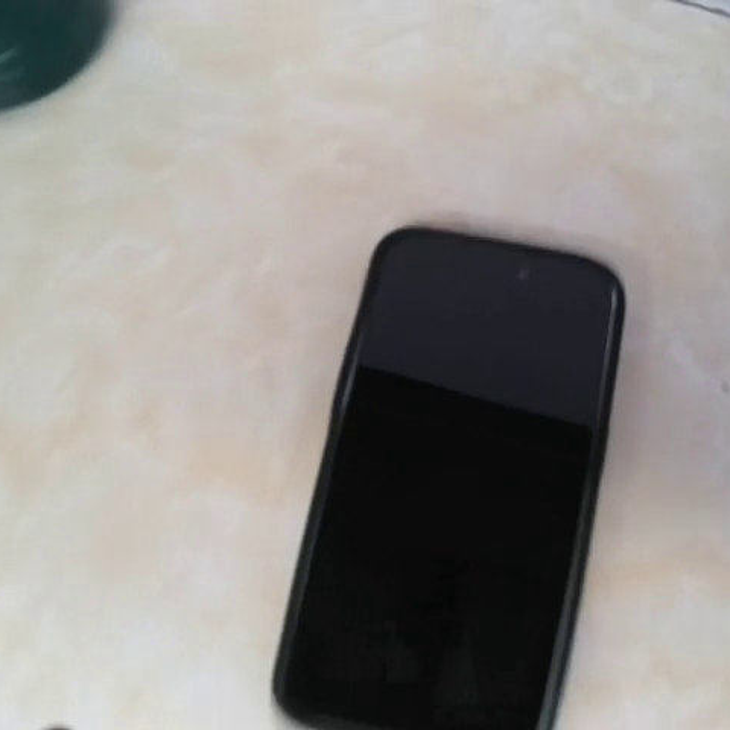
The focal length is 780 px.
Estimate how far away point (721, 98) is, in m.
0.256
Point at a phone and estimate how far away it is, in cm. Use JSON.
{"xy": [435, 599], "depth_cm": 19.9}
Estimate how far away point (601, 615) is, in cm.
20.8
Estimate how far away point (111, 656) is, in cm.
20.4
